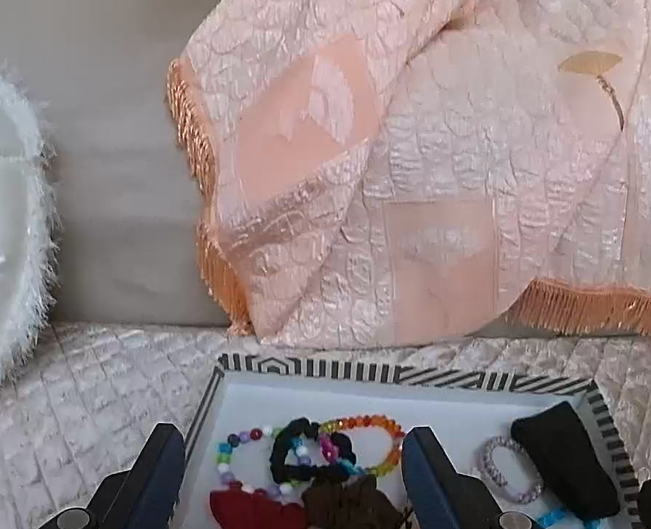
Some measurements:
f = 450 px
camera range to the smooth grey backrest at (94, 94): 390 mm
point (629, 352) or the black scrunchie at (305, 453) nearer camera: the black scrunchie at (305, 453)
